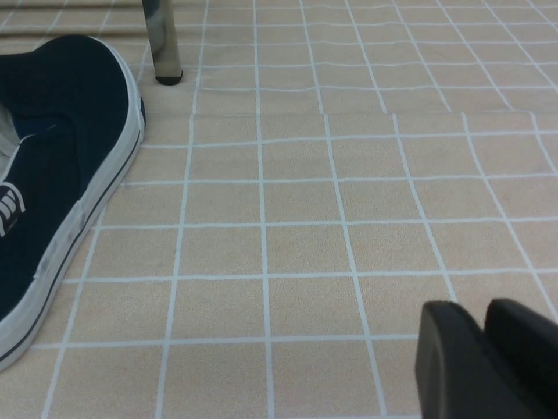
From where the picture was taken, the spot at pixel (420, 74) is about 46.1 centimeters away.
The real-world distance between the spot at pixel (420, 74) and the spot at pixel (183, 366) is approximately 33.0 centimeters.
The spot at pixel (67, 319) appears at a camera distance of 26.7 centimeters.
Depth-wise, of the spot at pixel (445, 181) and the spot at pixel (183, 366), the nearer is the spot at pixel (183, 366).
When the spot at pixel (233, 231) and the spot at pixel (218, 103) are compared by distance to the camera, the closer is the spot at pixel (233, 231).
